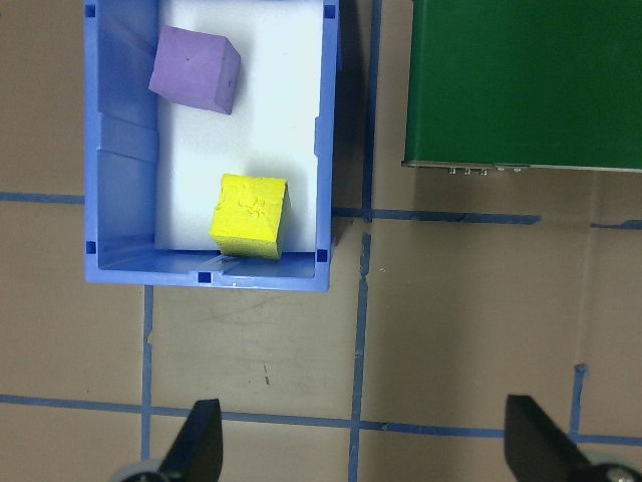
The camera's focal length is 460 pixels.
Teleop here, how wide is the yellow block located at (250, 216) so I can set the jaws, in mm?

63 mm

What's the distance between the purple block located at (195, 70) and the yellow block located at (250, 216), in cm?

13.8 cm

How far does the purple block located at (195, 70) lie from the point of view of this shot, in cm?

41.1 cm

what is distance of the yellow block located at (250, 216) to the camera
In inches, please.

16.2 in

